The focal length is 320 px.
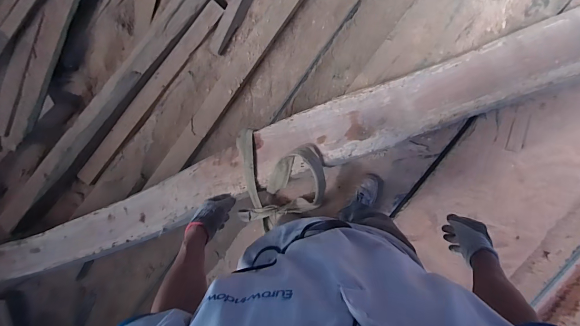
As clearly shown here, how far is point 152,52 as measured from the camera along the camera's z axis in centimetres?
181.9

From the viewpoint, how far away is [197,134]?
1802mm

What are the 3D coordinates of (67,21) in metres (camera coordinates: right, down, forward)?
(-1.275, -0.813, 1.816)

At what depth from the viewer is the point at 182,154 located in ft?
5.944

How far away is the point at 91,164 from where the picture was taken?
1965 millimetres

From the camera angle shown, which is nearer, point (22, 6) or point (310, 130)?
point (310, 130)

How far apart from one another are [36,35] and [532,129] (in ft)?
8.289

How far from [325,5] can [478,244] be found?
159.0cm

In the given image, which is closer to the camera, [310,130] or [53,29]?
[310,130]

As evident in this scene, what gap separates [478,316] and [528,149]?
1303 millimetres

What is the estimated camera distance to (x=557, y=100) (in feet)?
4.106

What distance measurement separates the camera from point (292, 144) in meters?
1.340

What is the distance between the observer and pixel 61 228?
167.3cm

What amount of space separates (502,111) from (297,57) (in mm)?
1056

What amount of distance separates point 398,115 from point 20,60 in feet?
6.802

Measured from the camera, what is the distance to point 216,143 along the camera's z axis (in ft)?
6.122

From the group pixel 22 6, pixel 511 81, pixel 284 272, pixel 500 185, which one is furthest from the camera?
pixel 22 6

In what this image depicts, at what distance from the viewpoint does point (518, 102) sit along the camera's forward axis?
1.281 meters

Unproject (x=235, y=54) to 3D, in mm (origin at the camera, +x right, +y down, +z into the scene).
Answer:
(-312, -617, 1799)

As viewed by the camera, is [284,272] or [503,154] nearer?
[284,272]

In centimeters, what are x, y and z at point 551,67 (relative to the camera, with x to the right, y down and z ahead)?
(91.2, -33.5, 110.4)

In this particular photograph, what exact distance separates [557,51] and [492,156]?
1.430 ft

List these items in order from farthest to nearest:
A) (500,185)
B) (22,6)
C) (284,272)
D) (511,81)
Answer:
1. (22,6)
2. (500,185)
3. (511,81)
4. (284,272)
